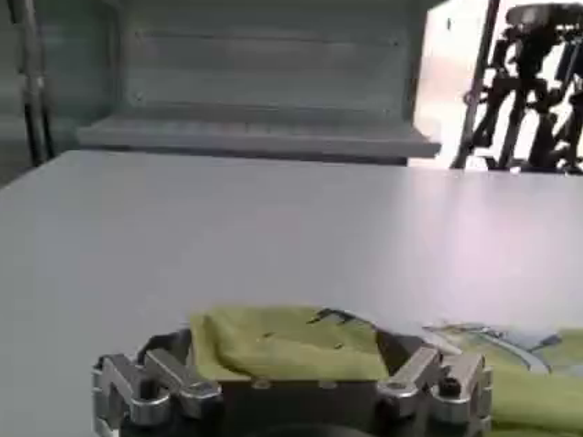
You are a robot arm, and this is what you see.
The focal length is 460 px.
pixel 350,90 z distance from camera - 56.3 in.
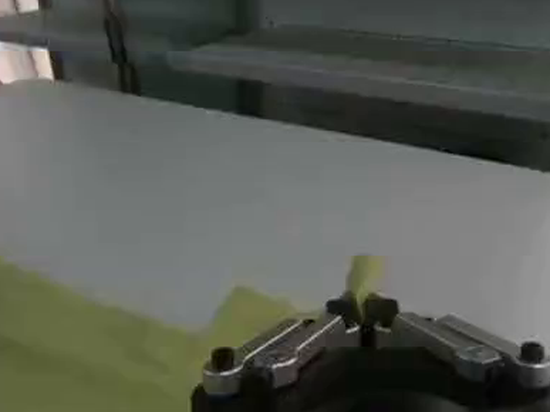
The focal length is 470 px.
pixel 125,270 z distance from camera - 11.8 in.
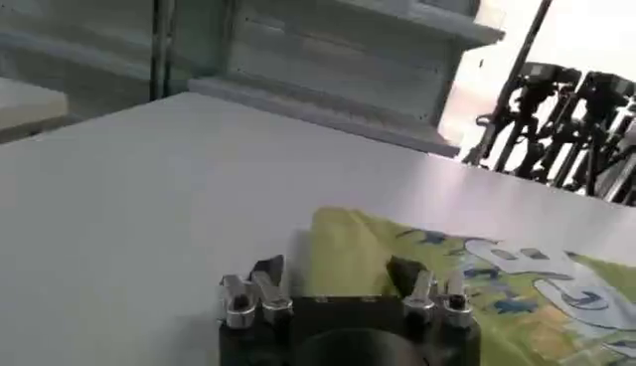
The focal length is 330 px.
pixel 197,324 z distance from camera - 6.6 in.
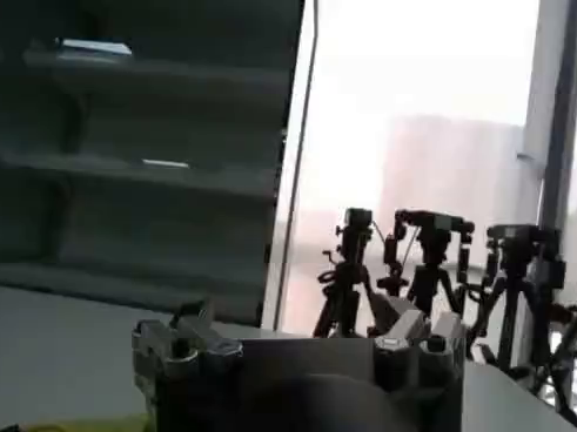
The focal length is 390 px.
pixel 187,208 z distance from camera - 59.6 in.
